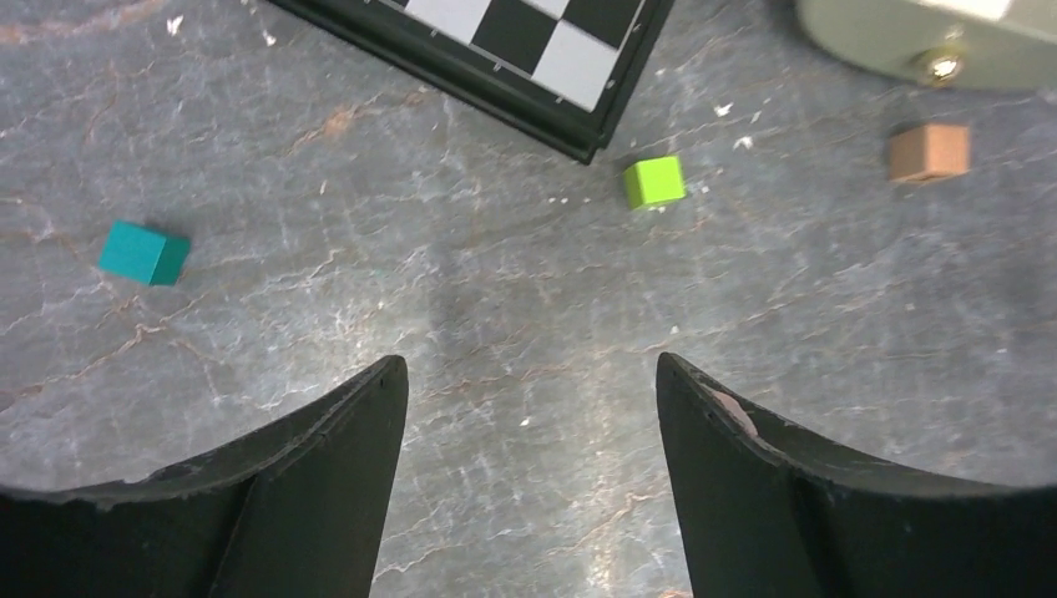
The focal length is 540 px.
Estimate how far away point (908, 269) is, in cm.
35.8
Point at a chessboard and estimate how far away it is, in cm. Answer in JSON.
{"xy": [537, 59], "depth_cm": 27.8}
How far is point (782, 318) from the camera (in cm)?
34.3
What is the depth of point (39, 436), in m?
0.28
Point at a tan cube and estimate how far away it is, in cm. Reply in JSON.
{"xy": [930, 148], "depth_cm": 32.6}
